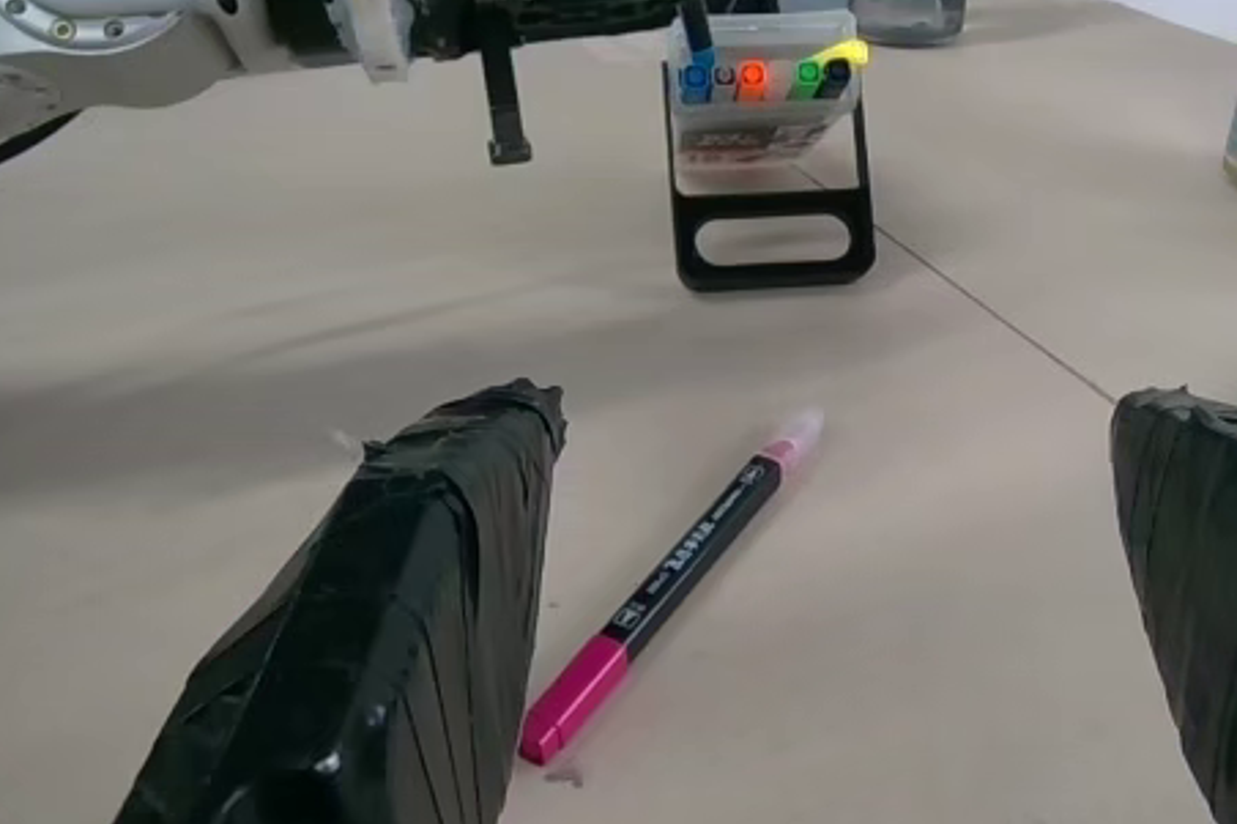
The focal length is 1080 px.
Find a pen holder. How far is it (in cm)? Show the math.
Pixel: (745, 119)
Edges: (758, 17), (777, 285)
Size in pixels = √((777 - 758)² + (285 - 17)²) = 269 px
Actual size ≈ 10.4 cm
Distance = focal length × actual size / size in pixels = 1080 × 10.4 / 269 = 41.8 cm
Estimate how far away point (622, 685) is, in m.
0.251
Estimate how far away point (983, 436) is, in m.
0.328
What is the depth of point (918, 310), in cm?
39.6
